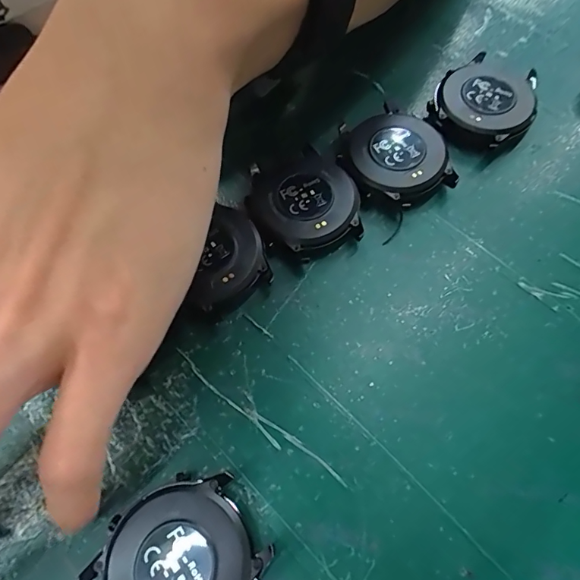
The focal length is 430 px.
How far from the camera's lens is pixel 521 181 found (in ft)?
0.622

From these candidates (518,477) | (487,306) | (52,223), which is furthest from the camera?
(487,306)

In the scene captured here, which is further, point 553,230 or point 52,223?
point 553,230

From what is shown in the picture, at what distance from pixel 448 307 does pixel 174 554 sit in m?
0.126

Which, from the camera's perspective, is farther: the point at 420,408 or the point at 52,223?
the point at 420,408

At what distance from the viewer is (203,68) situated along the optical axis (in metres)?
0.112

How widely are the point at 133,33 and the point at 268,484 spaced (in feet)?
0.453

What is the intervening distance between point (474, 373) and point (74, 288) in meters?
0.134

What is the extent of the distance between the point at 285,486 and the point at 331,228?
9.7 centimetres

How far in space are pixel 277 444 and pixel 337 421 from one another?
0.89 inches

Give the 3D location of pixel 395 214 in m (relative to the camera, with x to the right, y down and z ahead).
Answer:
(0.045, -0.032, 0.184)

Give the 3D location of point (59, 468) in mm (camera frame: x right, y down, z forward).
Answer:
(-59, 45, 111)

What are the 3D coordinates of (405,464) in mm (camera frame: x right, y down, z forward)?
(39, 59, 147)

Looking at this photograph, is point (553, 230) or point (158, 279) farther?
point (553, 230)

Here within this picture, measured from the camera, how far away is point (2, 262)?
0.340ft

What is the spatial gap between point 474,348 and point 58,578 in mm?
160

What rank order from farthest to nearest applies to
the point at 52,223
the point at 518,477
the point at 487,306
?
the point at 487,306
the point at 518,477
the point at 52,223

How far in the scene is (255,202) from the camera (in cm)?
18.1

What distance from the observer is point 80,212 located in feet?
0.352

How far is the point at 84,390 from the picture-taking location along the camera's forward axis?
11.1 centimetres

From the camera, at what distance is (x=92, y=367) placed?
0.363 feet

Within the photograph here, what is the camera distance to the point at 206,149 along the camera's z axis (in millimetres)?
124

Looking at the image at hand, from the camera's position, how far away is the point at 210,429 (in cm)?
15.5
